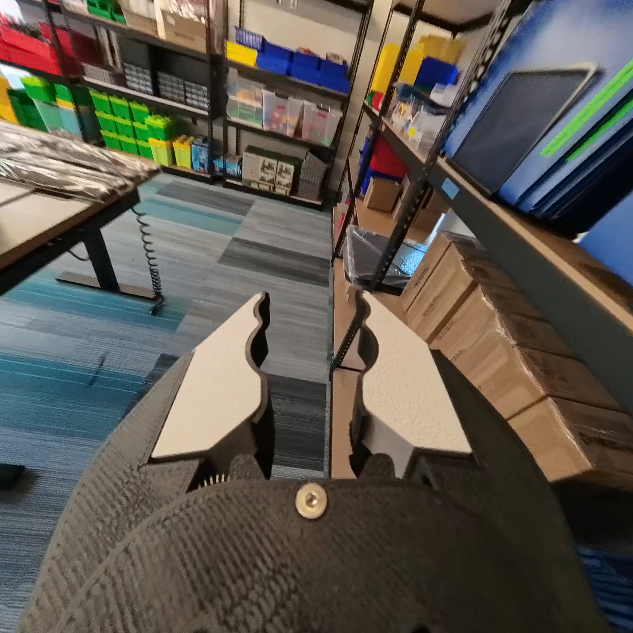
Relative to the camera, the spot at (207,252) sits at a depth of 218 centimetres.
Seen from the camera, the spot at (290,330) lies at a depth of 177 centimetres.
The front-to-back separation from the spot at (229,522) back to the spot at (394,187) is 181 centimetres.
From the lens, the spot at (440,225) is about 196 centimetres away.
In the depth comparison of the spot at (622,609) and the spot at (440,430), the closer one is the spot at (440,430).
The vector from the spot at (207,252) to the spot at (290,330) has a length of 104 centimetres.
